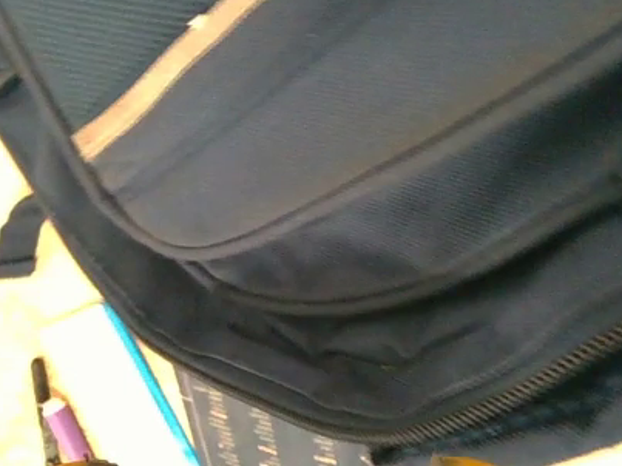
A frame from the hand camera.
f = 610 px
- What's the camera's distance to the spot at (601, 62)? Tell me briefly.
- Approximately 11.5 centimeters.
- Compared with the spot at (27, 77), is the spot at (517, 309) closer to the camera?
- yep
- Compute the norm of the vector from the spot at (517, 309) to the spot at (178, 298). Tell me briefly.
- Best guess: 11.3 centimeters.
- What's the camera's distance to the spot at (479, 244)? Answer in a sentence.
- It's about 14.7 centimeters away.
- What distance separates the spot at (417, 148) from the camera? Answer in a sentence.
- Its depth is about 13.4 centimeters.
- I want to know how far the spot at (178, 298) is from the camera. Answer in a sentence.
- Its depth is about 21.0 centimeters.
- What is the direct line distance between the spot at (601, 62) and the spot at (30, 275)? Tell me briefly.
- Best guess: 33.6 centimeters.
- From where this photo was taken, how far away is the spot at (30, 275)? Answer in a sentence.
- The camera is 35.9 centimeters from the spot at (30, 275).
